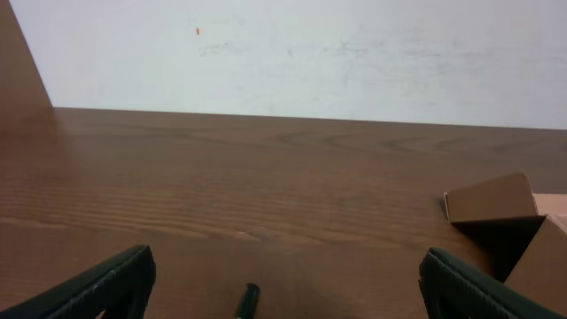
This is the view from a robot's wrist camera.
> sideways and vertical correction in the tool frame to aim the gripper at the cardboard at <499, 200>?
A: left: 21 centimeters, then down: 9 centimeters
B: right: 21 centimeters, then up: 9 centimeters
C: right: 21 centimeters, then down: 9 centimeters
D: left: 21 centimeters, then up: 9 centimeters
C
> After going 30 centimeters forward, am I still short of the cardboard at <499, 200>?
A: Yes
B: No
B
